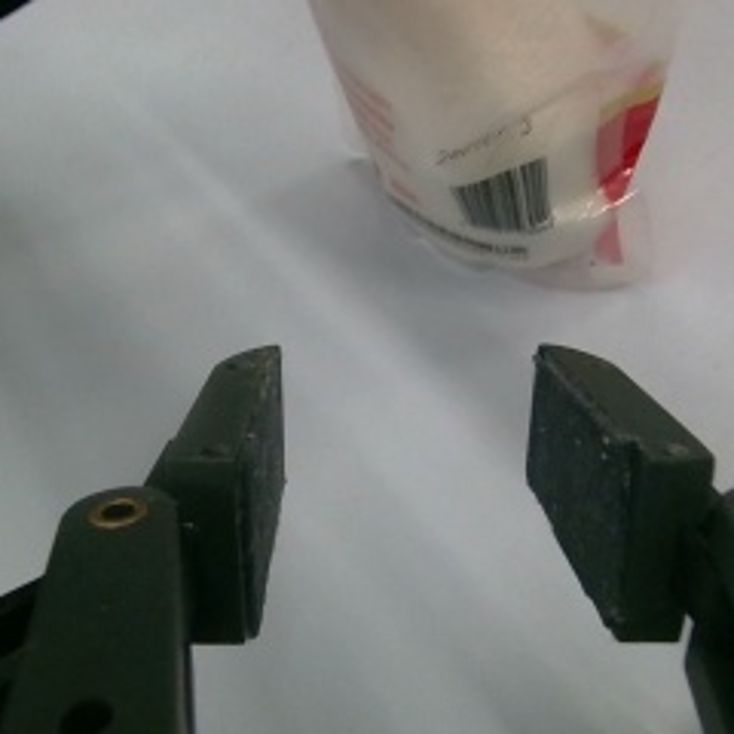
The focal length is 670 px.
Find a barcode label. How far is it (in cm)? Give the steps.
Position in the image: (503, 203)
Opposite edges: (467, 218), (546, 192)
Apparent size = sqrt((546 - 467)**2 + (218 - 192)**2) = 83 px
Physical size ~ 2.1 cm
Depth = focal length * physical size / apparent size = 670 * 2.1 / 83 = 17.0 cm
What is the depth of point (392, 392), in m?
0.21
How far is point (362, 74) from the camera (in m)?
0.16
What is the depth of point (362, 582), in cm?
18.2
